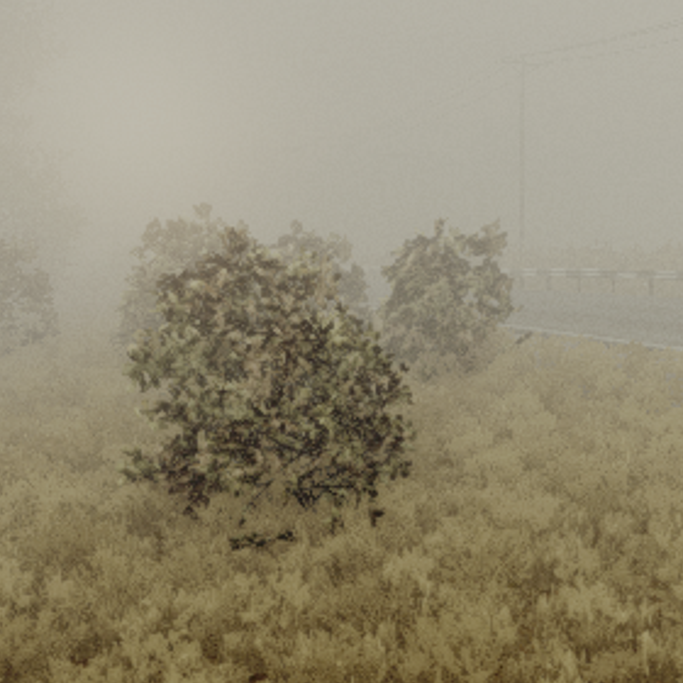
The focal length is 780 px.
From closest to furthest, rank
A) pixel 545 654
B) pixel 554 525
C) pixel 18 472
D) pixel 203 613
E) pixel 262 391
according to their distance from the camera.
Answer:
pixel 545 654 < pixel 203 613 < pixel 554 525 < pixel 262 391 < pixel 18 472

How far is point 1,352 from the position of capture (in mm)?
24033

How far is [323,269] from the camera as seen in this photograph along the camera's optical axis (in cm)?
858

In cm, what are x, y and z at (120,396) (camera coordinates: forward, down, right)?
(1470, 99, -376)

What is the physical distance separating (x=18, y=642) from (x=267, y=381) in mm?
3072

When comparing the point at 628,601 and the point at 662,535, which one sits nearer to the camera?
the point at 628,601

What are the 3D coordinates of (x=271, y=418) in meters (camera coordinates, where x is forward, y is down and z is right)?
(7.11, 0.69, -0.56)

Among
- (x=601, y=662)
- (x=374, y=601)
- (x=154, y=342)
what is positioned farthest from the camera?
(x=154, y=342)

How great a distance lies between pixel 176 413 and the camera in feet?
28.2

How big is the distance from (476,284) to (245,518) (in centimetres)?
765

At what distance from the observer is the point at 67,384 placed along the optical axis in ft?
50.3

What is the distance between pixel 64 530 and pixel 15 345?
17780 millimetres

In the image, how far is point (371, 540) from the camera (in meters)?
6.38

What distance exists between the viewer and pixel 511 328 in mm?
20358

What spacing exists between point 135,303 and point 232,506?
11640 millimetres

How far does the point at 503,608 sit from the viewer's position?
5128 millimetres

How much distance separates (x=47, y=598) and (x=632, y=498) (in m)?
5.26

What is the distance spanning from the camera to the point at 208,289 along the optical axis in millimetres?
8669

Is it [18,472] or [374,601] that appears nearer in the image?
[374,601]

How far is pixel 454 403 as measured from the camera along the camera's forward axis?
39.1ft

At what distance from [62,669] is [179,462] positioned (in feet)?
9.09

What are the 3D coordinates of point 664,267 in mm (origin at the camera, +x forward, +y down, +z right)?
(27642, -2761, 12161)

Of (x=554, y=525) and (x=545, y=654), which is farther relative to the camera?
(x=554, y=525)
